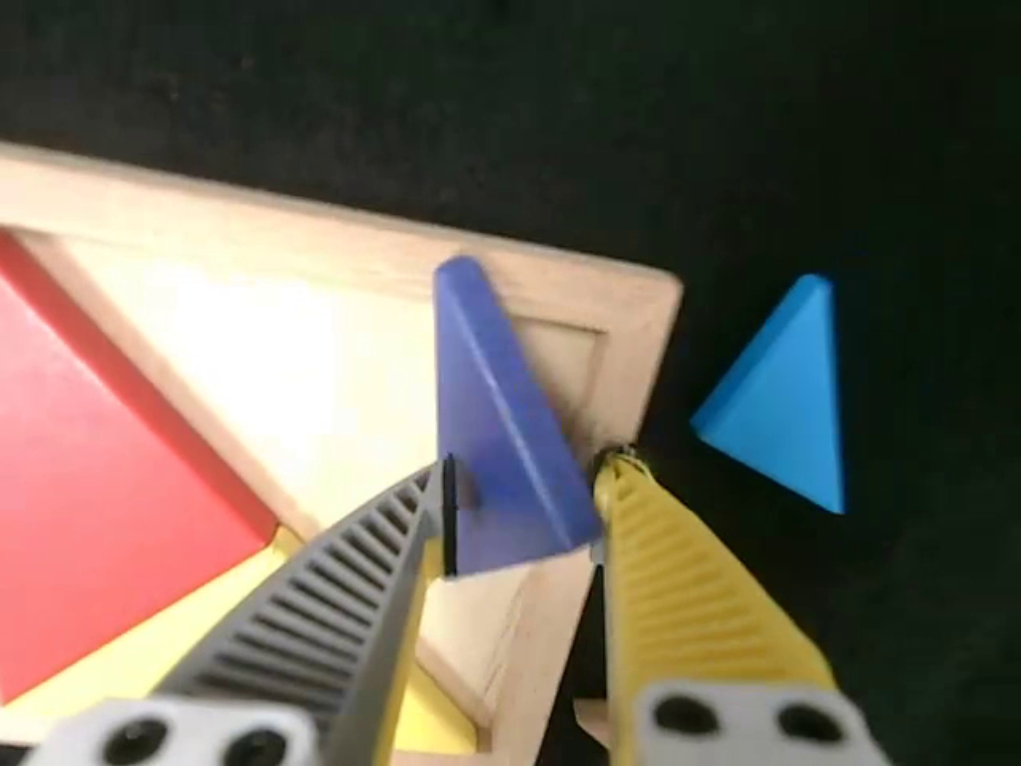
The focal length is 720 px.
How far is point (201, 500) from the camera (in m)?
0.13
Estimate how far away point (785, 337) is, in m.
0.12
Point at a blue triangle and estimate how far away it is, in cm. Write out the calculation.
Pixel: (771, 414)
Endpoints: (707, 400), (836, 393)
Size in the image = √((836 − 707)² + (400 − 393)²) = 129 px
Actual size ≈ 2.2 cm
Depth = focal length × actual size ÷ size in the image = 720 × 2.2 ÷ 129 = 12.3 cm
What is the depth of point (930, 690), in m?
0.16
